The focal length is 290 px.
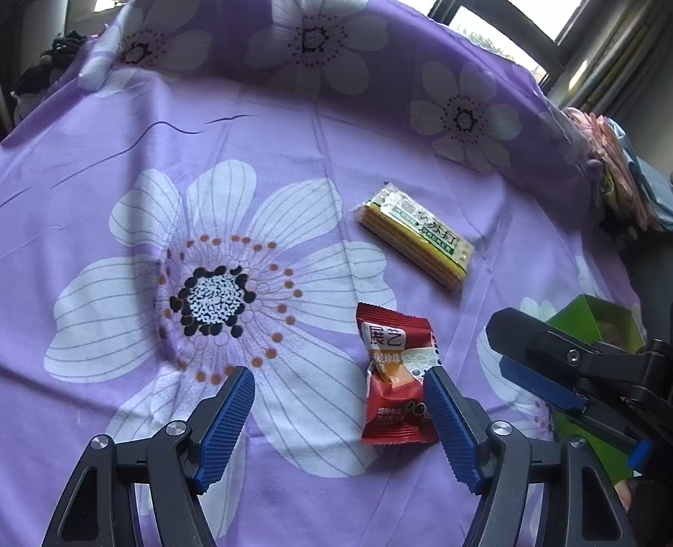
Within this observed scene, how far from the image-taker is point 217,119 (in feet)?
0.845

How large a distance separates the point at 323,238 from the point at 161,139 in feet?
0.541

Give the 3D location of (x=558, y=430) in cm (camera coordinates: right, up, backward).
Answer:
(19.0, -12.9, -16.4)

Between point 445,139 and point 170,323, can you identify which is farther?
point 445,139

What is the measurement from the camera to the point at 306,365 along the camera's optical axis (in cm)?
15.1

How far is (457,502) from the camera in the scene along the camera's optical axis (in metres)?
0.120

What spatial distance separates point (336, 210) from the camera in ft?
0.749

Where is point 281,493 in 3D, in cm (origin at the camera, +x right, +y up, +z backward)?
(-2.7, -10.2, -10.5)

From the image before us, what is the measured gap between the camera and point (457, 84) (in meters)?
0.405

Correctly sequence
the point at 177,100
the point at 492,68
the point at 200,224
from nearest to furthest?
the point at 200,224
the point at 177,100
the point at 492,68

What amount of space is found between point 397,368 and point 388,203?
5.48 inches

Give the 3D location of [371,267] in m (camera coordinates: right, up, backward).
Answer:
(0.025, 0.005, -0.207)

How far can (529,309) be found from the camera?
0.250m

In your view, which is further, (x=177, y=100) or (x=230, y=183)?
(x=177, y=100)

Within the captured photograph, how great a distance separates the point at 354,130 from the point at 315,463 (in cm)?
34.8

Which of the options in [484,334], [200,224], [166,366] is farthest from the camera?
[484,334]

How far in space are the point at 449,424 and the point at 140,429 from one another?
134mm

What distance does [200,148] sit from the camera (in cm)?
22.3

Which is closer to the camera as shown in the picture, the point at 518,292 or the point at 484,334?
the point at 484,334

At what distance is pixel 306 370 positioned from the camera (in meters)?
0.149

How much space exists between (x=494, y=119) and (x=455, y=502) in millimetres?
579

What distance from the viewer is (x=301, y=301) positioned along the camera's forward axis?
17.3 centimetres

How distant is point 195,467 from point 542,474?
99mm
